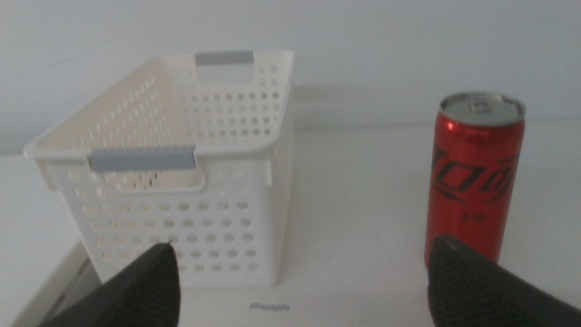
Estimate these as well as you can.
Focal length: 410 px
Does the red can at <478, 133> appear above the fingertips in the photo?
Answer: yes
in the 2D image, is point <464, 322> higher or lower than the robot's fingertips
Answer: lower
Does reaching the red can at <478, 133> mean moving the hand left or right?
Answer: right
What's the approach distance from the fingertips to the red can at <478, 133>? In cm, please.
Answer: 14.4 cm
